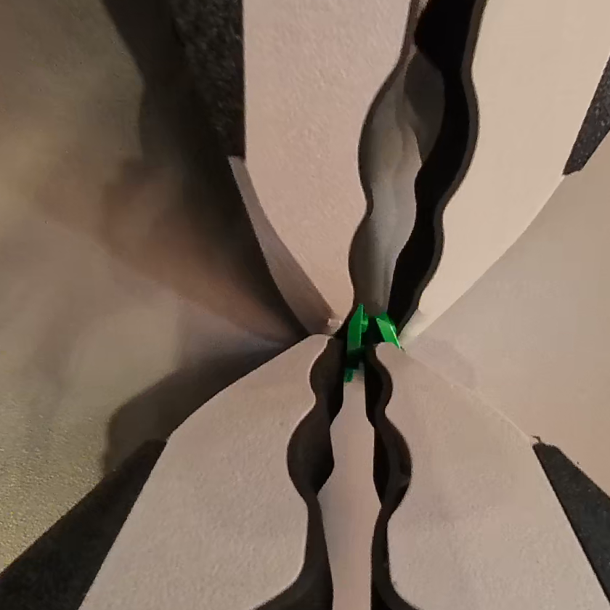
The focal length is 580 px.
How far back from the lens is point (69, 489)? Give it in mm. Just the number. 132
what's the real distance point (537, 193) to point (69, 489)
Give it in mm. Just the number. 120
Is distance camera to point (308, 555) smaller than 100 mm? Yep
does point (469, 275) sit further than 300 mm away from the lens Nope
